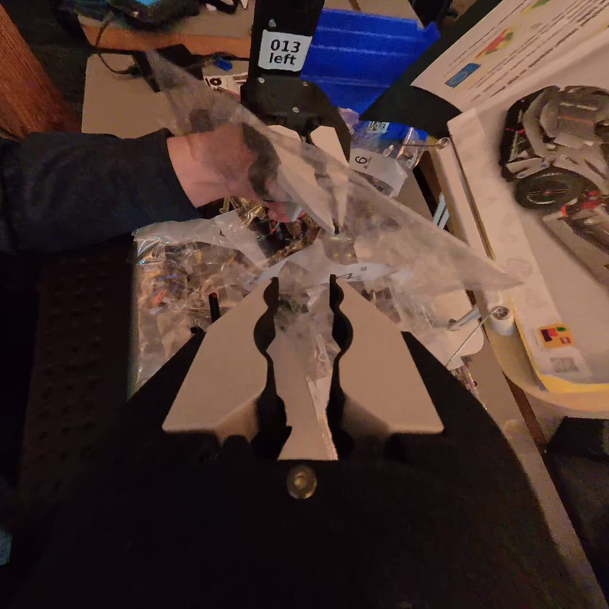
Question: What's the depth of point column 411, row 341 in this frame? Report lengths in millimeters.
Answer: 90 mm.

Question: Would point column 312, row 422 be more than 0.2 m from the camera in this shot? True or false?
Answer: True.

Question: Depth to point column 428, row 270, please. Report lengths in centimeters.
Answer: 17.8 cm.

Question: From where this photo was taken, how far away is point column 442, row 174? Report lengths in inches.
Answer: 10.4 in.

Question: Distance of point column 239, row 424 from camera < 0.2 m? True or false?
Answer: True.

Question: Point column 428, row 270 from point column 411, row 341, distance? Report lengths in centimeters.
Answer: 10.7 cm.

